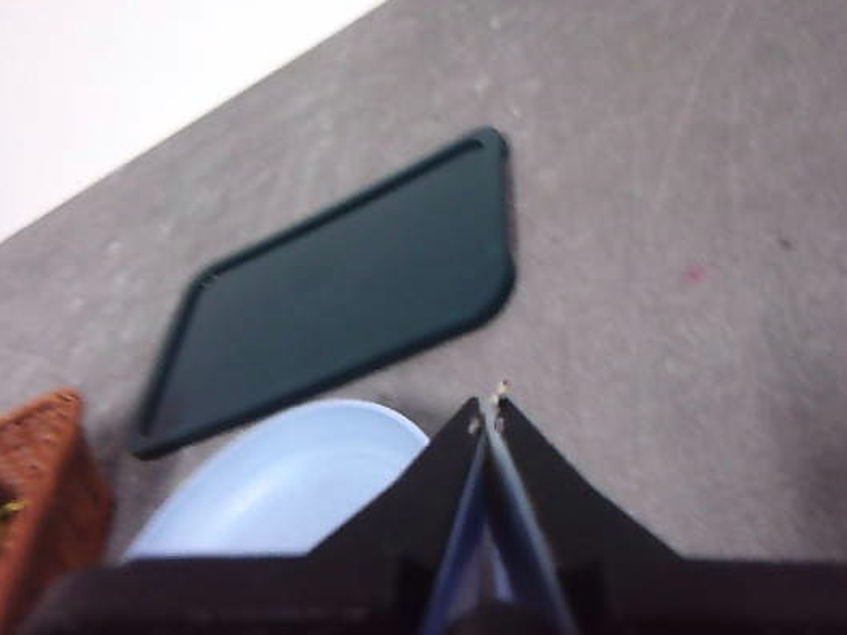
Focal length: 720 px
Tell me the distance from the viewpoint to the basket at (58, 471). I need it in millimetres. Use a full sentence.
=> Along the camera's viewing axis, the basket at (58, 471) is 366 mm out.
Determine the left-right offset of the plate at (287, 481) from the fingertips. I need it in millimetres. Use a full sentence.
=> The left/right gap between the gripper fingers and the plate at (287, 481) measures 99 mm left.
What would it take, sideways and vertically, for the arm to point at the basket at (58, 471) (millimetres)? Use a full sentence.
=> In its own frame, the gripper should go toward the basket at (58, 471) by 216 mm left and 151 mm down.
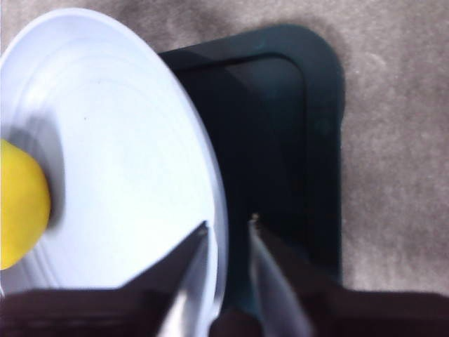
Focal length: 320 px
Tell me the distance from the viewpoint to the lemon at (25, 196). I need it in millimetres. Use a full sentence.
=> Along the camera's viewing axis, the lemon at (25, 196) is 187 mm out.
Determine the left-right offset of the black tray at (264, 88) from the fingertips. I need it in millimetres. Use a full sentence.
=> The left/right gap between the gripper fingers and the black tray at (264, 88) measures 14 mm right.
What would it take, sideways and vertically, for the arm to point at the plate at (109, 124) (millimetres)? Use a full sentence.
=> In its own frame, the gripper should go toward the plate at (109, 124) by 66 mm left and 31 mm up.
